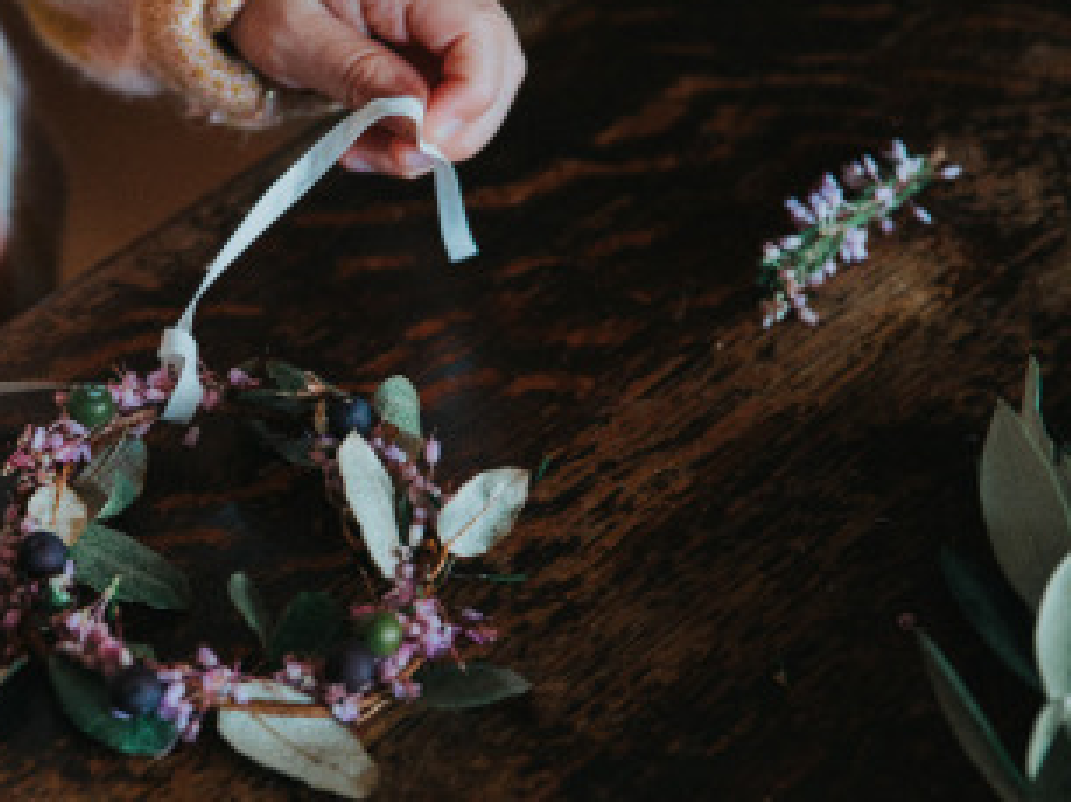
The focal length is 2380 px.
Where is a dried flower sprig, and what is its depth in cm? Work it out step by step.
Position in the image: (841, 225)
Endpoints: (764, 299), (939, 152)
Size in pixels = sqrt((939 - 764)^2 + (299 - 152)^2) = 229 px
Physical size ≈ 5.3 cm
Depth = focal length * physical size / size in pixels = 2380 * 5.3 / 229 = 55.1 cm
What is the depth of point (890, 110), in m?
0.593
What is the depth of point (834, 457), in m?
0.508
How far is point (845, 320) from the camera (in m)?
0.539
